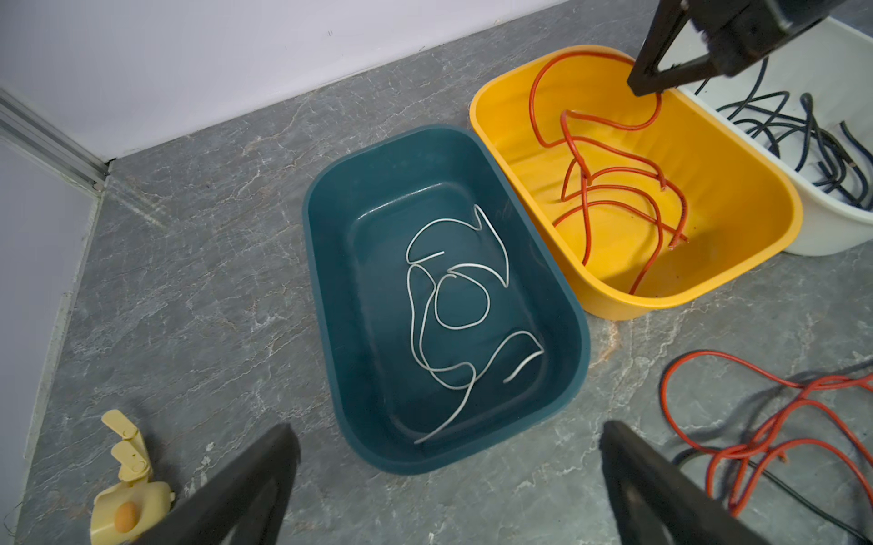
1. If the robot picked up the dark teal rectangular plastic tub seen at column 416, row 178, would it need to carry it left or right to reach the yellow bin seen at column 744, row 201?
Right.
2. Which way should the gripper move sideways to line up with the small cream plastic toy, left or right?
Left.
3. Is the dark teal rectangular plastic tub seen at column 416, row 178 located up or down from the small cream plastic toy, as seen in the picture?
Up.
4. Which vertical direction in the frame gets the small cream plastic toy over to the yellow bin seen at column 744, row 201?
Up.
